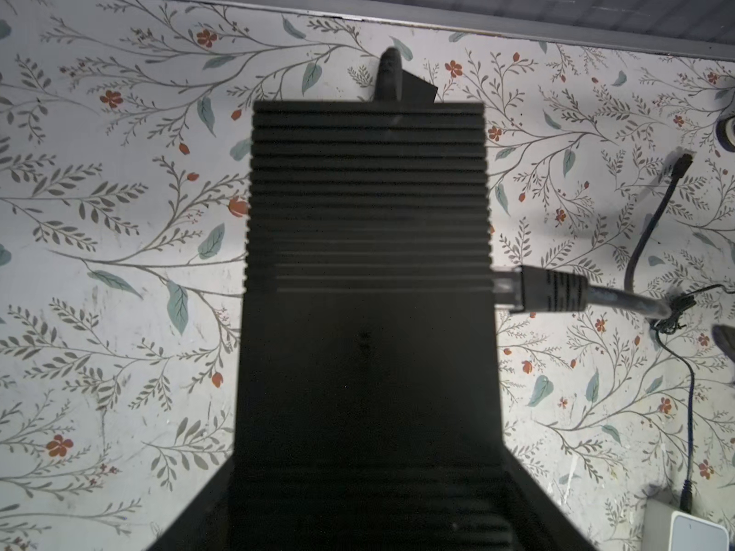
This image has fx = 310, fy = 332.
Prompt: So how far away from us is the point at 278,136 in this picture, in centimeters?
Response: 8.1

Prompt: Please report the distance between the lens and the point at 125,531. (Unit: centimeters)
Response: 21.8

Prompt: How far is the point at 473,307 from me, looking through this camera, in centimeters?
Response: 7.9

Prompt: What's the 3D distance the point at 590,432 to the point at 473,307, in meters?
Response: 0.324

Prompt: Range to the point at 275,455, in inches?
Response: 2.8

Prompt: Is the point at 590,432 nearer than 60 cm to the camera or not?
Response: Yes

